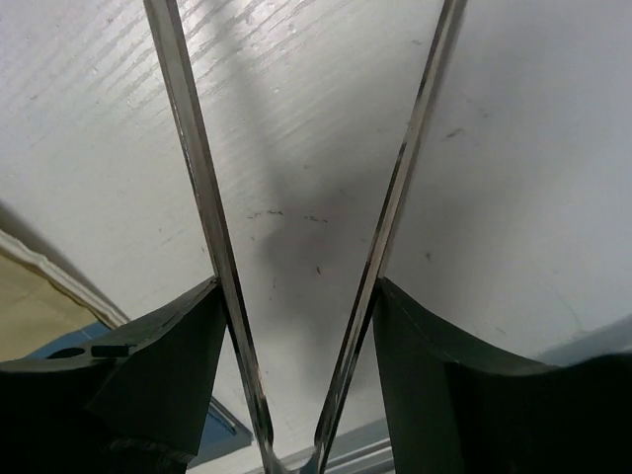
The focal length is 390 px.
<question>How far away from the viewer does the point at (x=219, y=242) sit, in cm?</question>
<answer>17.6</answer>
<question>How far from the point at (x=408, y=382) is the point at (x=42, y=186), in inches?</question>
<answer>6.6</answer>
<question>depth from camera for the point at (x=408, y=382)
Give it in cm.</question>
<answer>9.9</answer>
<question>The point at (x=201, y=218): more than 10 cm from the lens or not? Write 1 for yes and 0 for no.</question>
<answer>1</answer>
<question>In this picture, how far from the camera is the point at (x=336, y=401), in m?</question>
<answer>0.220</answer>
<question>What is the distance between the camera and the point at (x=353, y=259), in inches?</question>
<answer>7.1</answer>
